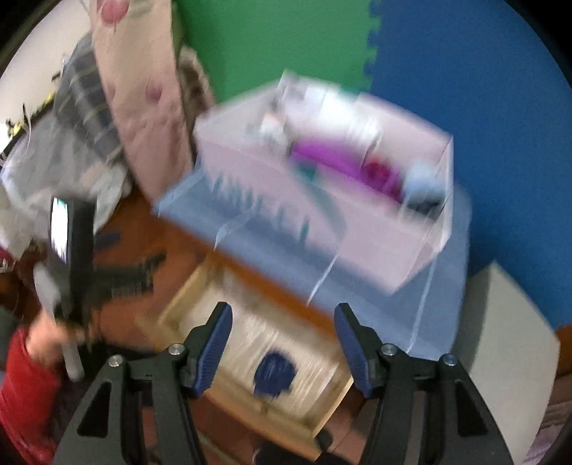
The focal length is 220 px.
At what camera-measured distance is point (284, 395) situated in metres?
0.37

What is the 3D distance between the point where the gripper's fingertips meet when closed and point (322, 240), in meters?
0.13

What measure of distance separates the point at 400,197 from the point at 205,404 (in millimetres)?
764

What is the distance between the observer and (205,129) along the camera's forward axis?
0.780 feet

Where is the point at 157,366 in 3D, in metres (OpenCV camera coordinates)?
(-0.045, 0.043, 0.062)

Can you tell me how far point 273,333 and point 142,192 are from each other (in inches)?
41.95

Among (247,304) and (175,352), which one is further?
(247,304)

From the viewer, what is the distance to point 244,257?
25.1 centimetres

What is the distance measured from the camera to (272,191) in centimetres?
22.9

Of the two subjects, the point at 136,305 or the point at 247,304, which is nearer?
the point at 247,304

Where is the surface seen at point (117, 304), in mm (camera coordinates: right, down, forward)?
(-688, 237, 704)

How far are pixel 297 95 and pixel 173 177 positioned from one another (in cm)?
54.4

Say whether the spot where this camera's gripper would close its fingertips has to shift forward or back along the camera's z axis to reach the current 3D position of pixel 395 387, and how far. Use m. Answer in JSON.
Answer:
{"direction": "back", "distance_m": 0.075}

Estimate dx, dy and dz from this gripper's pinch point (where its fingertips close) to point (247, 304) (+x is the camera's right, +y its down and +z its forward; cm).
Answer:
(-7.8, 8.8, 33.6)

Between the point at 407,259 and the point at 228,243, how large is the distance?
198mm

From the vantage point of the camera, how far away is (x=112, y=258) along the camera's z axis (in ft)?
2.66

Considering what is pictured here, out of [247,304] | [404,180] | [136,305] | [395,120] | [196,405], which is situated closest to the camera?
[404,180]

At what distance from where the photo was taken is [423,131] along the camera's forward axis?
0.25 m

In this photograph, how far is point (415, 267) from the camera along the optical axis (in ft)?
0.59

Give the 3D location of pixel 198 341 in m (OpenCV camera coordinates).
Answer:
(-0.035, 0.039, 0.080)

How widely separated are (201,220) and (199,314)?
26.2 centimetres

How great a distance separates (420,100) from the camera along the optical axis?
0.982 ft

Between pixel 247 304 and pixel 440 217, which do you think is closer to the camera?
pixel 440 217

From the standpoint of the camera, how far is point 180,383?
0.196 feet

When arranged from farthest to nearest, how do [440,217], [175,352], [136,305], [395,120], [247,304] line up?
[136,305] → [247,304] → [395,120] → [440,217] → [175,352]

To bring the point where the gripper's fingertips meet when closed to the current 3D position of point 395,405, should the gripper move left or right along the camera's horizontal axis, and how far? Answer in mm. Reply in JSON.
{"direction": "right", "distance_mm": 33}

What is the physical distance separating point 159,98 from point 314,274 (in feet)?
2.30
